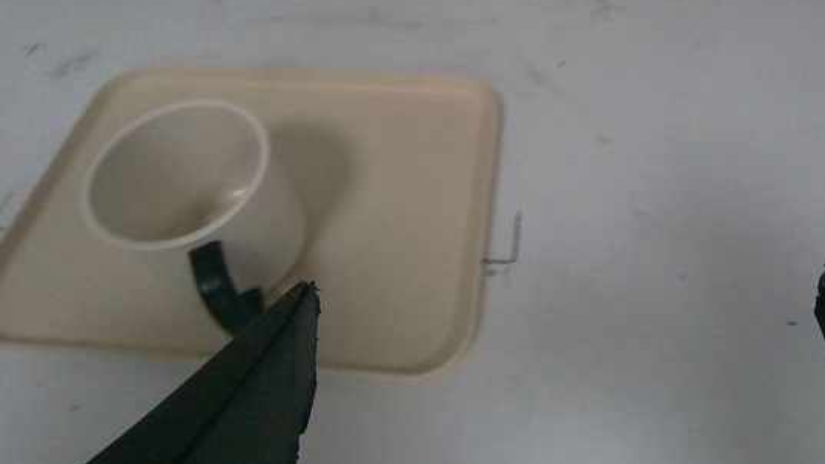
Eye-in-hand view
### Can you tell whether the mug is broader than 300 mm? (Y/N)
N

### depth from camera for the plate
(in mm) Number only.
394

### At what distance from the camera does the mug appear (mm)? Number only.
398

